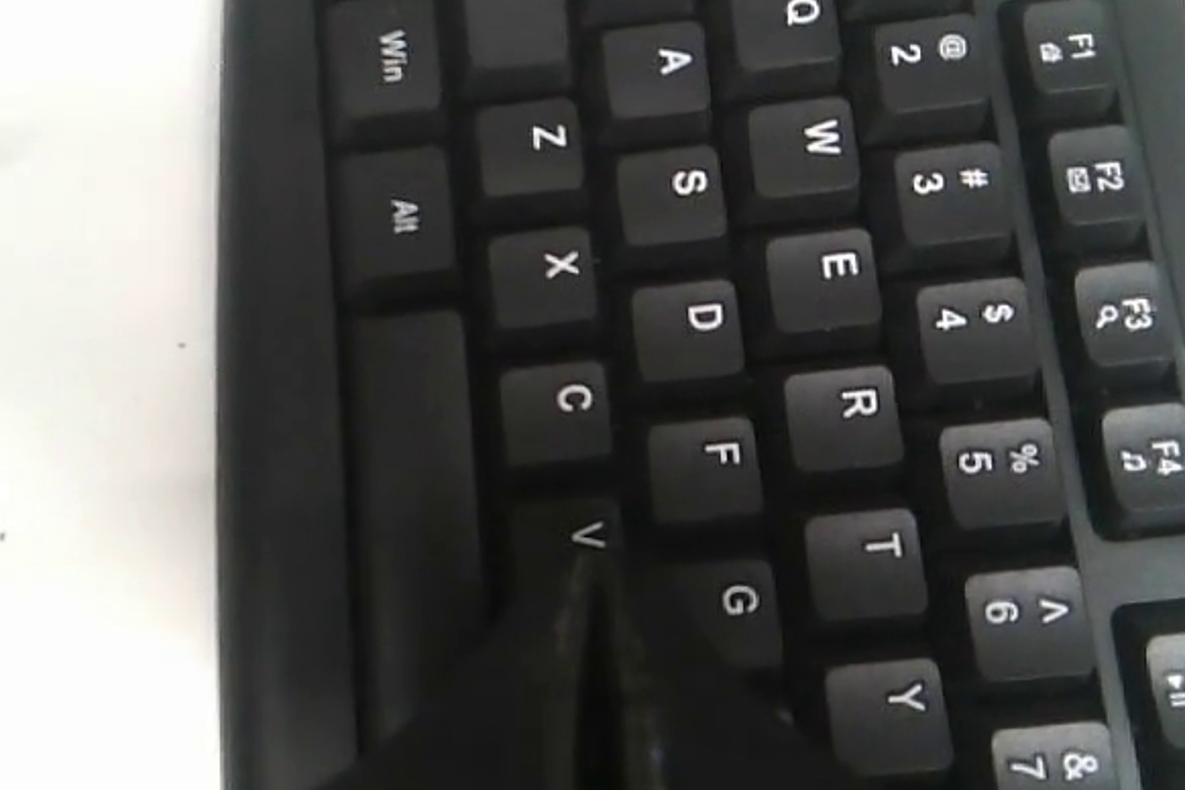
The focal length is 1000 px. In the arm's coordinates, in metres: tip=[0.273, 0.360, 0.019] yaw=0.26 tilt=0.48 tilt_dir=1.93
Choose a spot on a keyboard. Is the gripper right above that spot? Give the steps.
Keyboard: pixel (795, 277)
Spot straight below the gripper: (596, 665)
Error right in the picture ≈ 0.026 m
Error up in the picture ≈ 0.051 m
Picture right, in the arm's axes = (cos(yaw), sin(yaw)) = (cos(0.26), sin(0.26)) = (0.966, 0.257)
Picture up, in the arm's axes = (-sin(yaw), cos(yaw)) = (-0.257, 0.966)
Move = error right × picture right + error up × picture up = 0.026 × (0.966, 0.257) + 0.051 × (-0.257, 0.966) = (0.012, 0.056) m
New position = tip + move = (0.273, 0.360) + (0.012, 0.056) = (0.285, 0.416) m
Distance to move = √(0.012² + 0.056²) = 0.057 m
Lined up (within 0.02 m)? 0.057 ≥ 0.02, so no
